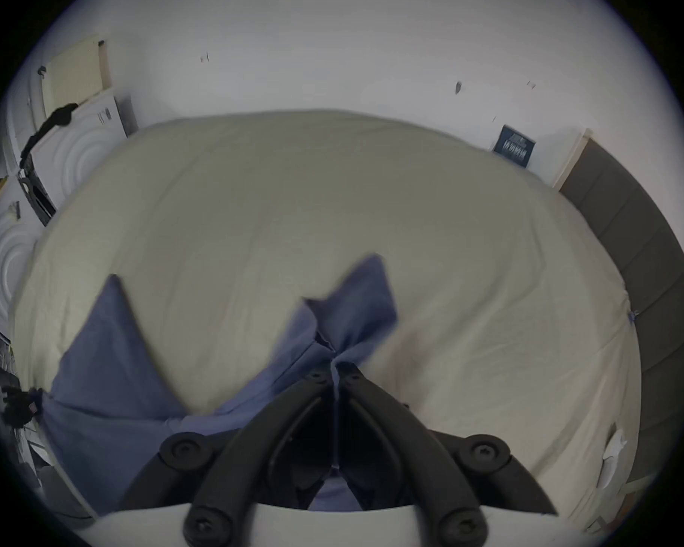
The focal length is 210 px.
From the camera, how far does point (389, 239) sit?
0.231 metres

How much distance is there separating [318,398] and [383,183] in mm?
293

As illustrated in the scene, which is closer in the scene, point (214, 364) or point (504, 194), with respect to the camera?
point (214, 364)

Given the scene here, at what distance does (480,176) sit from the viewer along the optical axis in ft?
1.230

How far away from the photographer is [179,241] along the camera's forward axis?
0.204m

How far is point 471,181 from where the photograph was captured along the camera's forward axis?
0.350m

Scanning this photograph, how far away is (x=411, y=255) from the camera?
0.222 metres

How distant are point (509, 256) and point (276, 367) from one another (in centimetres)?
31.4

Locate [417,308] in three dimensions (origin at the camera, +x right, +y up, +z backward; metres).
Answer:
(0.070, -0.033, -0.189)

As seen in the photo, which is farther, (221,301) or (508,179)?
(508,179)

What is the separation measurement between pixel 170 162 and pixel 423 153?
0.543m

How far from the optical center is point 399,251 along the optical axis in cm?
22.3

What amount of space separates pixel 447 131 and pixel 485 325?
76.3cm

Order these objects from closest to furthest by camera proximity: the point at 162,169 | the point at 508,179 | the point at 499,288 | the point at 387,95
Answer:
the point at 499,288
the point at 162,169
the point at 508,179
the point at 387,95

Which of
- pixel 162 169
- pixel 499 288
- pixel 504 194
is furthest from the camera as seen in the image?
pixel 504 194

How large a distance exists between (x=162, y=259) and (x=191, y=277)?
58mm

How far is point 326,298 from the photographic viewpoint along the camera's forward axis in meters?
0.185

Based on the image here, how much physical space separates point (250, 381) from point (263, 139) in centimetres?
43.4

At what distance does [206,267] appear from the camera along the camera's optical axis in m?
0.190

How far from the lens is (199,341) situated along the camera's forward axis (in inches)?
5.95

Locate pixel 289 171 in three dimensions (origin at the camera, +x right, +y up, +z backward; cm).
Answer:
(-7.9, 15.5, -29.3)

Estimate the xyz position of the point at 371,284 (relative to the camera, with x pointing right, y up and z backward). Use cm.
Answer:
(2.7, -1.0, -19.2)
